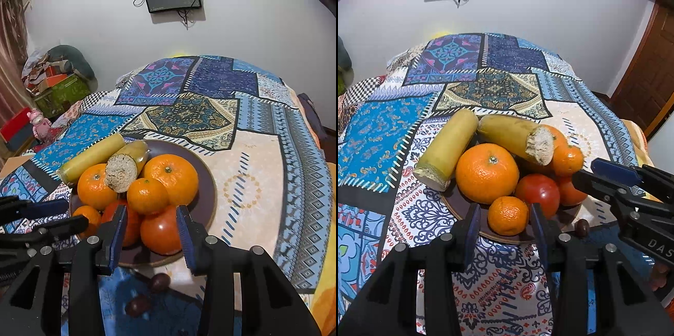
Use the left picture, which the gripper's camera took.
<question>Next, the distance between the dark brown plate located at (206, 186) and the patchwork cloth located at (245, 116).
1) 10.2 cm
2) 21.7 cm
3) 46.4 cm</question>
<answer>2</answer>
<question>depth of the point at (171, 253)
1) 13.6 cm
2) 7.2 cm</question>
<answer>1</answer>
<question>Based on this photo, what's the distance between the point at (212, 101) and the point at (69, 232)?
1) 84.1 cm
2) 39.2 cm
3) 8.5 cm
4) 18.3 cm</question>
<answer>2</answer>
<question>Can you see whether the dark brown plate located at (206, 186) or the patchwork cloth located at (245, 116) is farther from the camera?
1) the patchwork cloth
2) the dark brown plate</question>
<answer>1</answer>
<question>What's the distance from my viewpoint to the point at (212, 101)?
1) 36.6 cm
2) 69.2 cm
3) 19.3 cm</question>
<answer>1</answer>
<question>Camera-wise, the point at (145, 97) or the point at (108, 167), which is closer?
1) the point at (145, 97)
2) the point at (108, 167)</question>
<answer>2</answer>
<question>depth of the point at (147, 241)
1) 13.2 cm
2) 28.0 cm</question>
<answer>1</answer>
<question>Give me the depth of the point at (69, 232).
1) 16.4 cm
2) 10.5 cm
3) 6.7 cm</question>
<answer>2</answer>
